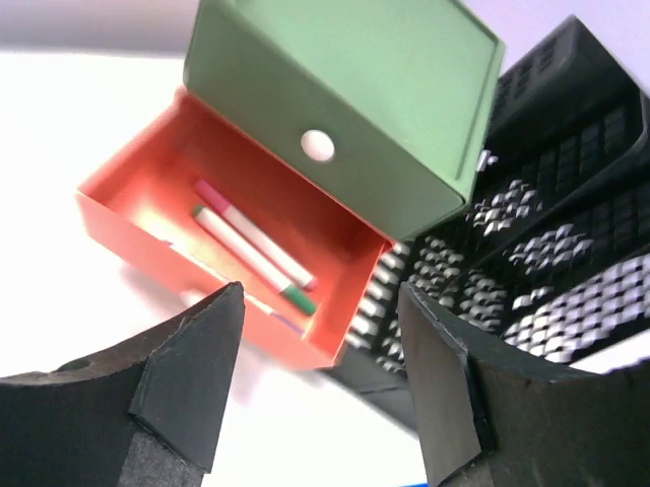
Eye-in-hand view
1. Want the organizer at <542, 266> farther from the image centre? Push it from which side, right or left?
left
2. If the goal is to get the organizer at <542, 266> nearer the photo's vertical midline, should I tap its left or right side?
right
